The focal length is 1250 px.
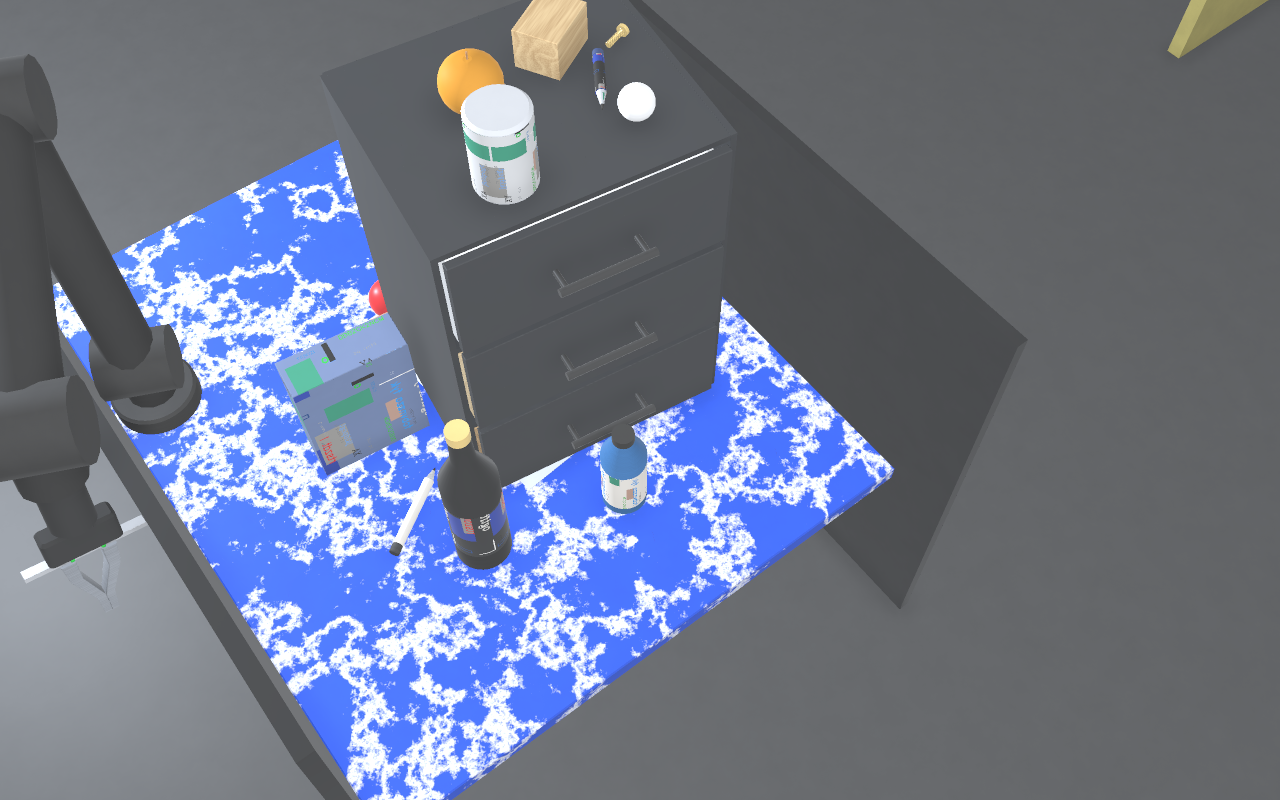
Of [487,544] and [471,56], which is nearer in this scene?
[471,56]

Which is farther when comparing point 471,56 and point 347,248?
point 347,248

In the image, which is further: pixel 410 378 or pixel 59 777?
pixel 59 777

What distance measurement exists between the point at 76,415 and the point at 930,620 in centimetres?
170.2

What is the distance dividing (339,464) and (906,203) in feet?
5.73

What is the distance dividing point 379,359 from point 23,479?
481 mm

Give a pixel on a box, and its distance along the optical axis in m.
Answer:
(355, 392), 1.636 m

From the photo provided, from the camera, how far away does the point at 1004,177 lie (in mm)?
3053

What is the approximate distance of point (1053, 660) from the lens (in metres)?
2.39

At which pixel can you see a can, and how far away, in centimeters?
[501,143], 125.7 centimeters

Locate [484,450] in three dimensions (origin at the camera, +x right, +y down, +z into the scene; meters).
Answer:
(-0.203, 0.066, 1.623)

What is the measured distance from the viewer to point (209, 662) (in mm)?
2390

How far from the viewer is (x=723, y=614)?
244.3 cm

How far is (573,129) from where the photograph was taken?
4.589 ft

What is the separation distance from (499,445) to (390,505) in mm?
203

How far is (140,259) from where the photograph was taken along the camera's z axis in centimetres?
195.3

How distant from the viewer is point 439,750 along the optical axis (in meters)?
1.54

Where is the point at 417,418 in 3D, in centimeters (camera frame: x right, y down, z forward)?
(-31.4, 2.6, 176.0)

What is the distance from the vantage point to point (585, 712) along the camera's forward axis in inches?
92.04
